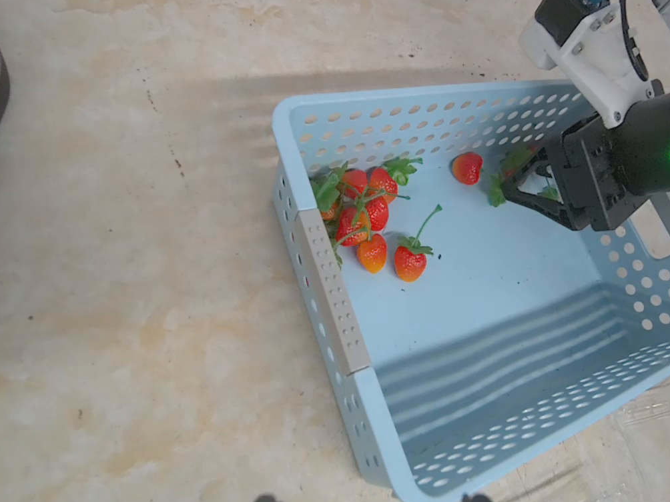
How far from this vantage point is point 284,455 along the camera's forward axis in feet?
0.843

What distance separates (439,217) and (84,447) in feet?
0.872

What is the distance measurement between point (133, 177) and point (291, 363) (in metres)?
0.147

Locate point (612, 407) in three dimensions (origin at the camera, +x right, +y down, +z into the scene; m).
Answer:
(0.151, 0.079, 0.236)

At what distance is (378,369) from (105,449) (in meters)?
0.156

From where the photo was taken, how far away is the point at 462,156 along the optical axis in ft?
1.189

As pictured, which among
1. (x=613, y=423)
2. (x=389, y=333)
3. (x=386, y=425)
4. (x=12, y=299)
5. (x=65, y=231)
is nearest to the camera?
(x=386, y=425)

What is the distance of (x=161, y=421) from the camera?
24.5 cm

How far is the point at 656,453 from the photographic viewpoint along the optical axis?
0.341 meters

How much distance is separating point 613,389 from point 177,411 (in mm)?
249

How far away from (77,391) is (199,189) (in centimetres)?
12.9

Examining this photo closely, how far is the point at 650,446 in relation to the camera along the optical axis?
0.342 metres

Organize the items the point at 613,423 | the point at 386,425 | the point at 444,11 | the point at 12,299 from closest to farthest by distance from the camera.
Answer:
1. the point at 386,425
2. the point at 12,299
3. the point at 613,423
4. the point at 444,11

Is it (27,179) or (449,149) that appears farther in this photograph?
(449,149)

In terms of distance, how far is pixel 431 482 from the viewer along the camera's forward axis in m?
0.214

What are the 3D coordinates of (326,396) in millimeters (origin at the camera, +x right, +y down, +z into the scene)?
(-4, 84, 276)

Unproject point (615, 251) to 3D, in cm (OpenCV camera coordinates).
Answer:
(23.5, 0.0, 36.4)

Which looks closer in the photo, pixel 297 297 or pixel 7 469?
pixel 7 469

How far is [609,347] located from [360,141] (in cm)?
25.3

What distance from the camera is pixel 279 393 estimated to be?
0.880 feet

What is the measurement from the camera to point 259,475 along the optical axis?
0.250 metres

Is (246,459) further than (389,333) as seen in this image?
No

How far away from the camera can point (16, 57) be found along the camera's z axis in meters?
0.291
